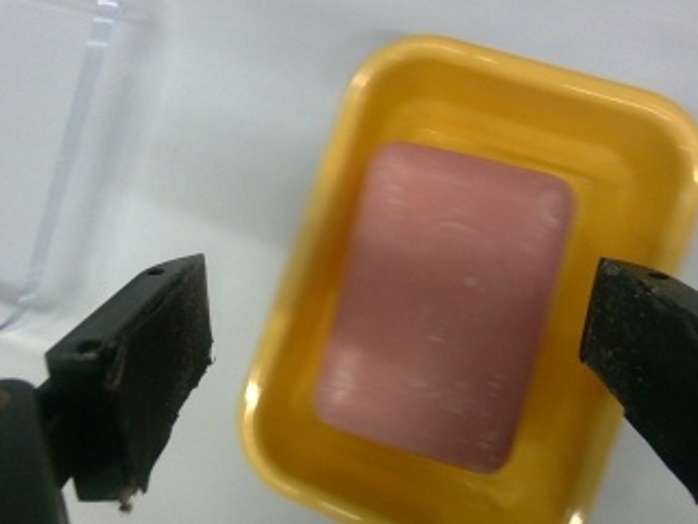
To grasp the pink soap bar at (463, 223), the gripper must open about 4.9 cm.
